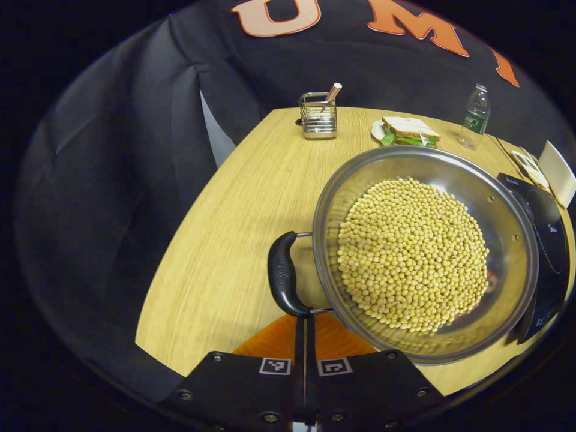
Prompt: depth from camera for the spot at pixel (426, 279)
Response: Approx. 13.7 centimeters

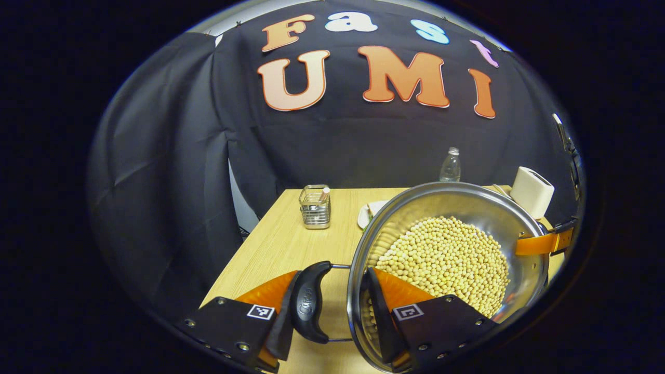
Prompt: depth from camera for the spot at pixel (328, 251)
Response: Approx. 35.3 centimeters

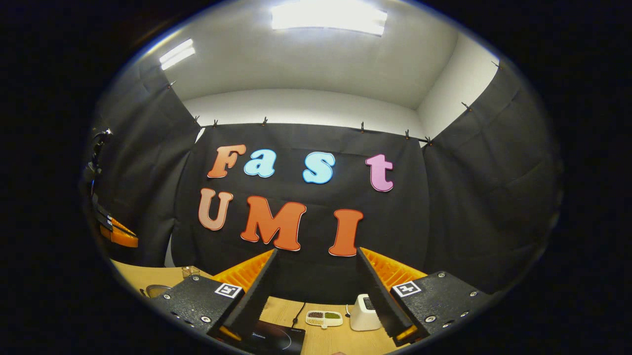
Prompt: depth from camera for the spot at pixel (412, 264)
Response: Approx. 67.2 centimeters

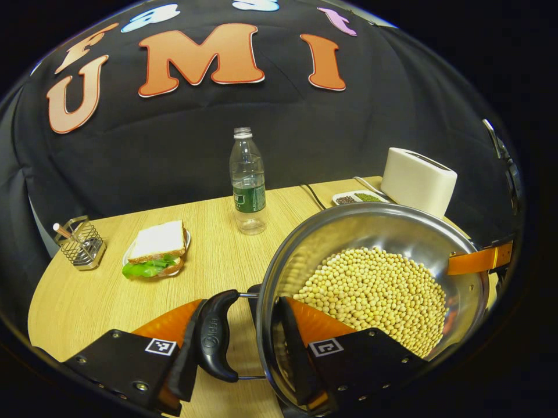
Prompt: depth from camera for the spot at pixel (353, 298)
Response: Approx. 15.8 centimeters

